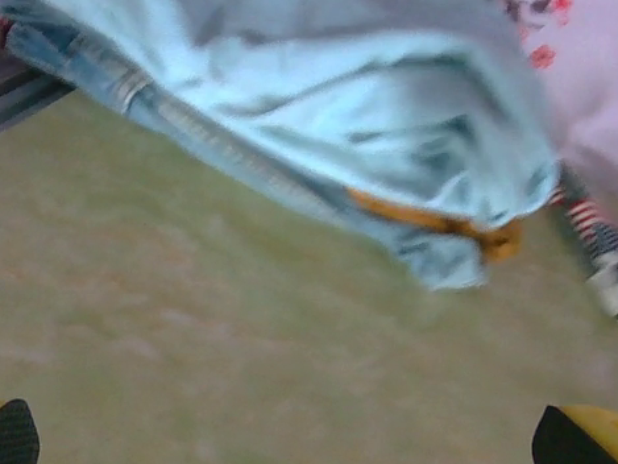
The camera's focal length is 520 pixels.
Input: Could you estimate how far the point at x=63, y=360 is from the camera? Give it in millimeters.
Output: About 213 mm
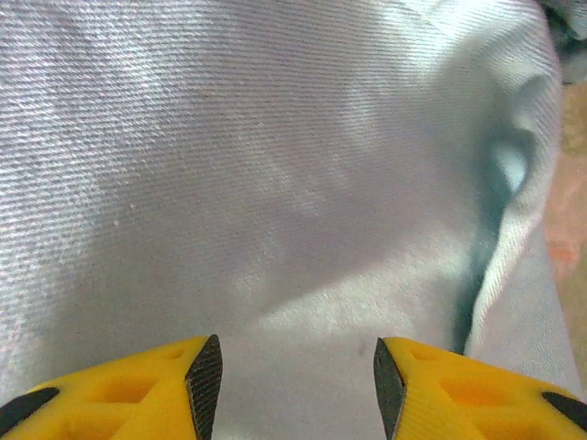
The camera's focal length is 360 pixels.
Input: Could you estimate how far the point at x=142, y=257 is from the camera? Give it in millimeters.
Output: About 95 mm
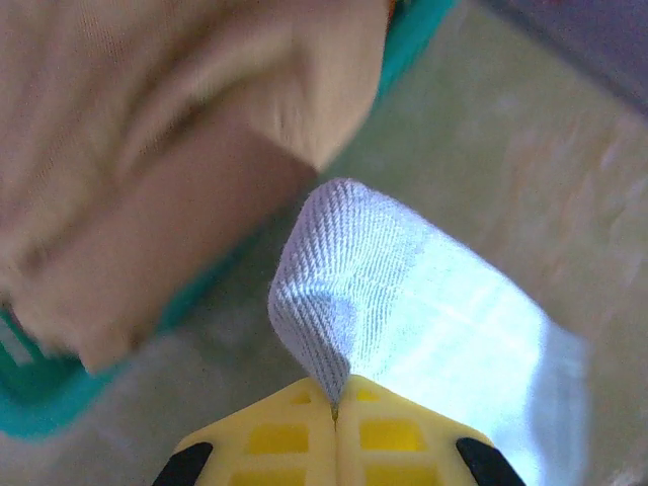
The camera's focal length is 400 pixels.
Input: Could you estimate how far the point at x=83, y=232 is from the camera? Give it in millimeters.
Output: About 152 mm
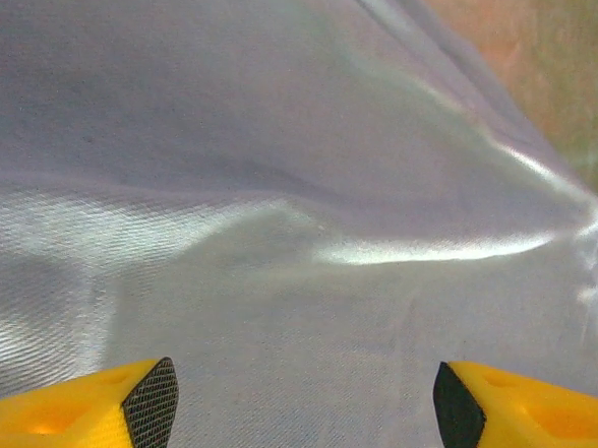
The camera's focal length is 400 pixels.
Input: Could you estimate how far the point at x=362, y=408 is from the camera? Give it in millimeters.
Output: About 208 mm
